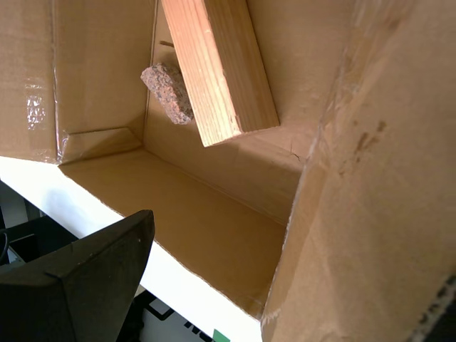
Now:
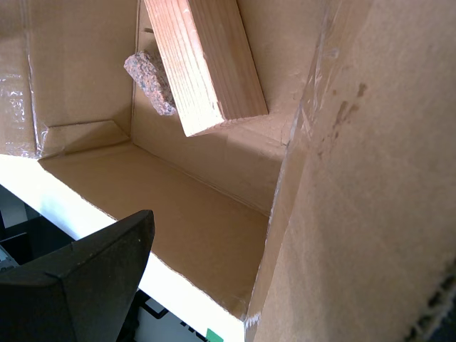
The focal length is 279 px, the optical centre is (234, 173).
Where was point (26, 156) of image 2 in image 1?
[48, 162]
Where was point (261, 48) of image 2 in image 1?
[274, 63]
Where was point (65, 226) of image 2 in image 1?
[72, 228]
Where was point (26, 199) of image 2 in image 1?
[33, 200]
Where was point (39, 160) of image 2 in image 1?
[59, 166]
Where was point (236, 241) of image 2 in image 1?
[249, 245]
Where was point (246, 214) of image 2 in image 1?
[257, 219]
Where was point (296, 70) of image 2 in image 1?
[306, 86]
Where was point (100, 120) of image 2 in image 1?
[116, 127]
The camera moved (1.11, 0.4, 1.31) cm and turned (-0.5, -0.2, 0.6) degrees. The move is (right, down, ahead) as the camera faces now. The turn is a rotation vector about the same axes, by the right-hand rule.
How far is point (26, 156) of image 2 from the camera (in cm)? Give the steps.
Same point in image 1: (48, 162)
Lens distortion: small
Corrected for the turn = (48, 162) rotated by (0.5, 0.2, -0.6) degrees = (49, 162)
Shift in x = 49 − 26 = 23 px
Pixels from centre = 49 − 234 = -185 px
Depth = (focal length × move right − pixels from centre × move ahead) ÷ shift = (279 × 1.11 − (-185) × 1.31) ÷ 23 = (309.69 − (-242.35)) ÷ 23 = 552.04 ÷ 23 = 24.0 cm
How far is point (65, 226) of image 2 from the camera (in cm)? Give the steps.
Same point in image 1: (72, 228)
Lens distortion: small
Corrected for the turn = (72, 228) rotated by (0.5, 0.2, -0.6) degrees = (74, 227)
Shift in x = 74 − 65 = 9 px, too small to triangulate
Estimated depth ≈ 51.9 cm
